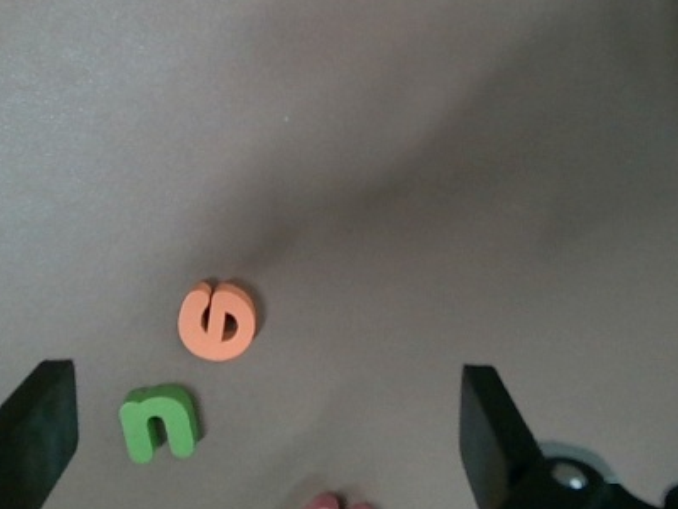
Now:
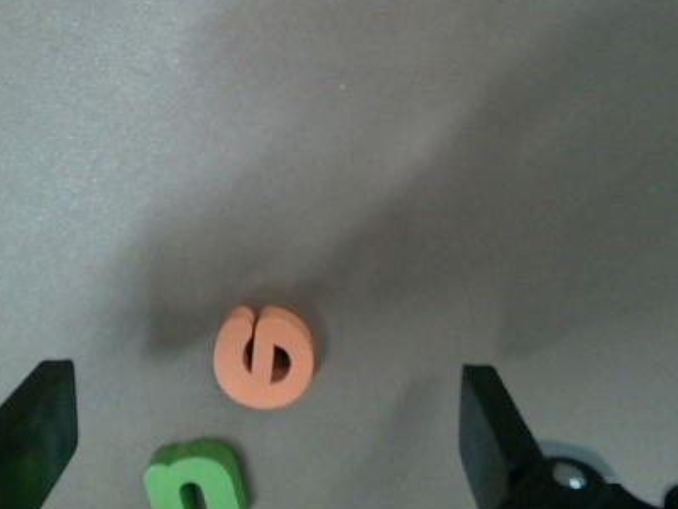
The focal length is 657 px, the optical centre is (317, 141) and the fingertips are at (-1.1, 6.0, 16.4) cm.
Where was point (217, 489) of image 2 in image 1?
[176, 422]
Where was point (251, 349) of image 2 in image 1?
[208, 314]
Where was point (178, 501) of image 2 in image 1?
[145, 431]
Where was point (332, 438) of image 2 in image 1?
[267, 386]
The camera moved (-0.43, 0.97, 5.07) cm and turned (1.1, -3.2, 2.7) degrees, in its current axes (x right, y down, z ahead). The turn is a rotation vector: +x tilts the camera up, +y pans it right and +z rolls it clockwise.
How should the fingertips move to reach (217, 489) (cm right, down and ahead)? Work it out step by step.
Same point in image 1: (176, 422)
Lens distortion: small
Corrected for the turn = (176, 422) rotated by (-1.1, 3.2, -2.7) degrees = (227, 440)
Disparity in y = 440 - 489 = -49 px
Pixels from centre = 440 - 141 = 299 px
Depth = (focal length · move down - pixels from centre · move ahead) / disparity = (657 · 0.97 - 299 · 5.07) / (-49) = (637.29 - 1515.93) / (-49) = -878.64 / (-49) = 17.9 cm
Right of the camera = (x - centre x) · depth / focal length = (217 - 317) · 17.9 / 657 = -2.7 cm
Down from the camera = (y - centre y) · depth / focal length = (489 - 141) · 17.9 / 657 = 9.5 cm
From the fingertips = (right, down, depth) - fingertips = (-2.7, 9.5, 17.9) - (-1.1, 6.0, 16.4) = (-1.6, 3.5, 1.5) cm
Between the fingers? no
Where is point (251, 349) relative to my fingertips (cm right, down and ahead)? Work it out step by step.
Same point in image 1: (208, 314)
Lens distortion: small
Corrected for the turn = (208, 314) rotated by (-1.1, 3.2, -2.7) degrees = (253, 330)
Disparity in y = 330 - 349 = -19 px
Pixels from centre = 330 - 141 = 189 px
Depth = (focal length · move down - pixels from centre · move ahead) / disparity = (657 · 0.97 - 189 · 5.07) / (-19) = (637.29 - 958.23) / (-19) = -320.94 / (-19) = 16.9 cm
Right of the camera = (x - centre x) · depth / focal length = (251 - 317) · 16.9 / 657 = -1.7 cm
Down from the camera = (y - centre y) · depth / focal length = (349 - 141) · 16.9 / 657 = 5.4 cm
From the fingertips = (right, down, depth) - fingertips = (-1.7, 5.4, 16.9) - (-1.1, 6.0, 16.4) = (-0.6, -0.6, 0.5) cm
Between the fingers? maybe
